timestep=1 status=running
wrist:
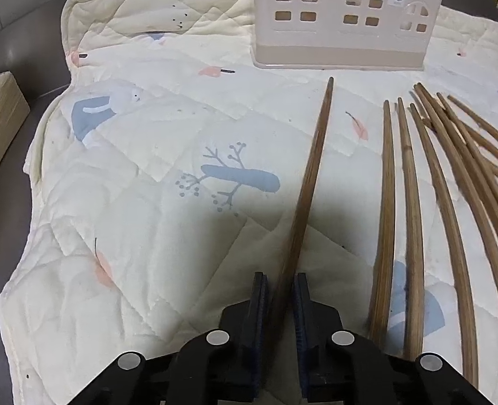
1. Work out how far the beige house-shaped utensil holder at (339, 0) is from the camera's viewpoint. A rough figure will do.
about 19 cm
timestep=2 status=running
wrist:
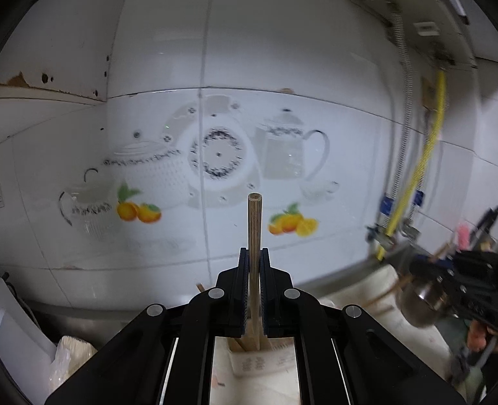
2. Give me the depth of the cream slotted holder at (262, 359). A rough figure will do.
about 24 cm
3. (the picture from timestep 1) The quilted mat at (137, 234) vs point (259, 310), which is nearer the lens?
point (259, 310)
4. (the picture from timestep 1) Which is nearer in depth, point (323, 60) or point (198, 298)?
point (198, 298)
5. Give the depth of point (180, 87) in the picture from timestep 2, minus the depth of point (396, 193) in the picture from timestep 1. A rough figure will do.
5 cm
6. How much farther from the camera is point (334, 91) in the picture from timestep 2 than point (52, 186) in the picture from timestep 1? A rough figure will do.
9 cm
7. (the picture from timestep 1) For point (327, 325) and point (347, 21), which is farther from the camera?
point (347, 21)
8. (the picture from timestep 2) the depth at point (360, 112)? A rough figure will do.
about 29 cm
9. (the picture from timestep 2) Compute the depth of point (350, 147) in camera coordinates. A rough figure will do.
about 31 cm
